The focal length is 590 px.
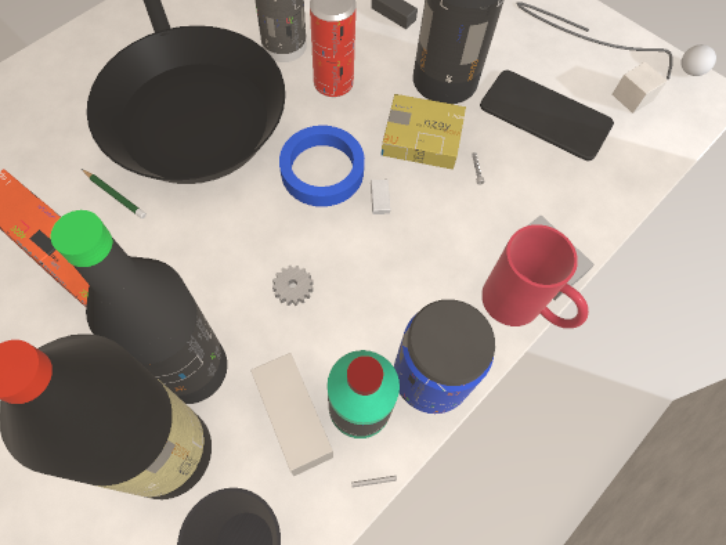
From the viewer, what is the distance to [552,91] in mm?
774

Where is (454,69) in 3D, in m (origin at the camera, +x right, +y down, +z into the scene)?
(0.111, -0.246, 0.712)

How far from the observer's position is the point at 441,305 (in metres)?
0.522

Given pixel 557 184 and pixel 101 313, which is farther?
pixel 557 184

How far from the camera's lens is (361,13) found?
833 millimetres

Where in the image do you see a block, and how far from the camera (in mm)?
(292,414), 551 mm

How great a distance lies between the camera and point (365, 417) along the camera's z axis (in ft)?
1.663

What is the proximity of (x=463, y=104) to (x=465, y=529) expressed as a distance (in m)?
0.947

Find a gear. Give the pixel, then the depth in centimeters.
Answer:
(292, 278), 64.9 centimeters

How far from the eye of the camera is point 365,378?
19.09 inches

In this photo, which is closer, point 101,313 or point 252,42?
point 101,313

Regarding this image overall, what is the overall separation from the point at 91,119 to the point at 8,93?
6.47 inches

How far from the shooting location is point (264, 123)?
2.434 ft

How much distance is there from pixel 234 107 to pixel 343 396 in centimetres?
43.0

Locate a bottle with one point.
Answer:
[94,417]

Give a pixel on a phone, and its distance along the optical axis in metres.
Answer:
(546, 115), 0.758 metres

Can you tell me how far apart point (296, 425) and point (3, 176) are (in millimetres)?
336

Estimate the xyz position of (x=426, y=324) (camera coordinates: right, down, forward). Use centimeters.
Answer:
(5.5, 4.5, 51.4)

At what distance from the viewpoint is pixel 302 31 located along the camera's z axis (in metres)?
0.762

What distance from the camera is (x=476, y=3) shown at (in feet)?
2.044
